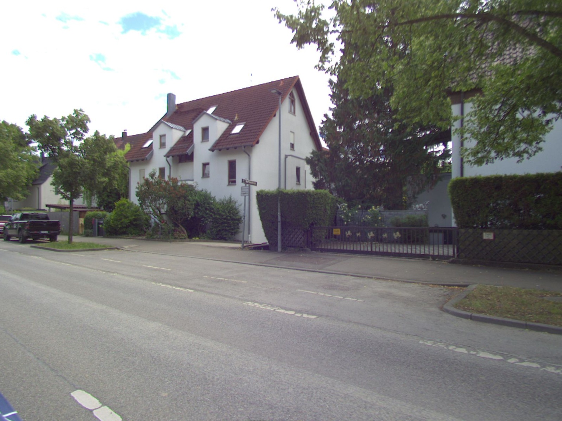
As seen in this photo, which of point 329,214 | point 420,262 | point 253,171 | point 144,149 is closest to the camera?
point 420,262

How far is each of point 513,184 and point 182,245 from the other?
13911 millimetres

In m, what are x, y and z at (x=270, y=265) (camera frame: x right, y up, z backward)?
(-0.33, -1.69, -11.18)

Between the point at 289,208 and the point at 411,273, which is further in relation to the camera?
the point at 289,208

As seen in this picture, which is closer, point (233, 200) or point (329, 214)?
point (329, 214)

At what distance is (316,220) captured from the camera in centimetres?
1345

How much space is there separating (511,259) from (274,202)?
7.66 meters

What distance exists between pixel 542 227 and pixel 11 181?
40399mm

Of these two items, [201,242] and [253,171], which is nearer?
[201,242]

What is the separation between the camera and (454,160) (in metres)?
14.7

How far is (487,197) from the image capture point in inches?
375

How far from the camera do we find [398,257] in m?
11.3

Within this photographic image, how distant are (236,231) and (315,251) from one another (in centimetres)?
892

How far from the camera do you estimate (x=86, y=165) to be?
650 inches

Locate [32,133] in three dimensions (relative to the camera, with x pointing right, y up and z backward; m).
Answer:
(-11.91, 3.59, -16.08)

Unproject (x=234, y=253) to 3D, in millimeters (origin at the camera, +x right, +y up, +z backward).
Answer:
(-1862, -1685, -13926)

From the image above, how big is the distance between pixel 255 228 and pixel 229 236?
6.37ft

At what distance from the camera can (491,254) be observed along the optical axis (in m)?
9.59

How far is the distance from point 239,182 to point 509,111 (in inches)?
632

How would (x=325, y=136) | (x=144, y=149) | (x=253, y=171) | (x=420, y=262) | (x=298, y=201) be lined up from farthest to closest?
(x=144, y=149), (x=253, y=171), (x=325, y=136), (x=298, y=201), (x=420, y=262)

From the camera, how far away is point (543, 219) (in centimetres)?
897

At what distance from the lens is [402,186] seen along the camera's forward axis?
2082 cm

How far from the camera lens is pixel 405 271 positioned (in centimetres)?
934
